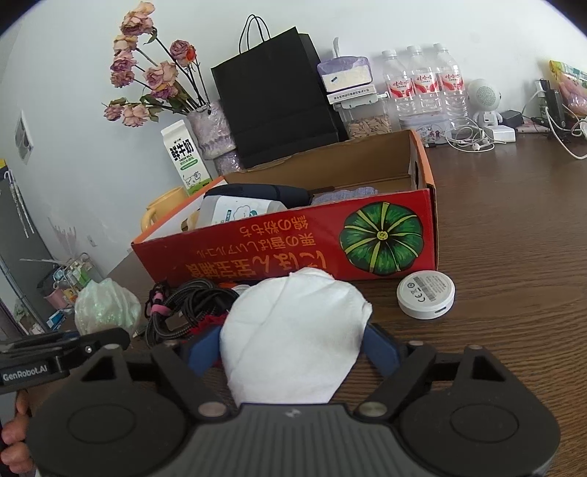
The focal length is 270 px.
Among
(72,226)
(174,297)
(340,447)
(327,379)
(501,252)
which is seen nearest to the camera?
(340,447)

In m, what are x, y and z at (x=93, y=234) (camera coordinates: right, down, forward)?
(-1.220, -0.184, 1.327)

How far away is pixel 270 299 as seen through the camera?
0.471ft

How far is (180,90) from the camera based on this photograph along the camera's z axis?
0.54m

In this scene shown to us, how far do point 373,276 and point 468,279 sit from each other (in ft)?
0.25

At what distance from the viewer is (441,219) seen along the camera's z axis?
0.810ft

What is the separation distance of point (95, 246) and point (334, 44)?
169.1 cm

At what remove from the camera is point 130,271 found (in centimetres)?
45.6

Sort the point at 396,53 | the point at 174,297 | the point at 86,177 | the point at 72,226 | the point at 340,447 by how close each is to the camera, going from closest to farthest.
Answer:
the point at 340,447
the point at 174,297
the point at 396,53
the point at 86,177
the point at 72,226

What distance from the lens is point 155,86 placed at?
486 millimetres

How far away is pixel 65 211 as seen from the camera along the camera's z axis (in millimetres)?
1313

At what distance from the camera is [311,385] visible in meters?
0.12

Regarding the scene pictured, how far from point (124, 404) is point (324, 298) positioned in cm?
10.9

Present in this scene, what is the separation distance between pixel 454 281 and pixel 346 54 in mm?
616

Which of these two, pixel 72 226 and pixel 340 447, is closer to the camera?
pixel 340 447

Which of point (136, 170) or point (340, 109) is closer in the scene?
point (340, 109)

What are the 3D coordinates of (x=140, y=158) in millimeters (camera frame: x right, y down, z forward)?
(-603, -416, 895)

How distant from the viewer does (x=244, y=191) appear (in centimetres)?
29.2

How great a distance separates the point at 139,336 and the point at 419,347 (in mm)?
277

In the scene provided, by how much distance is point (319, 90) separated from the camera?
491mm

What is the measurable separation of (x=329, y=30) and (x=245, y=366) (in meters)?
0.72

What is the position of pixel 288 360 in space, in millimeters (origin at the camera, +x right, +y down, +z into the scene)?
(-2, 45, 122)

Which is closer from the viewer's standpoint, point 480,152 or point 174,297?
point 174,297
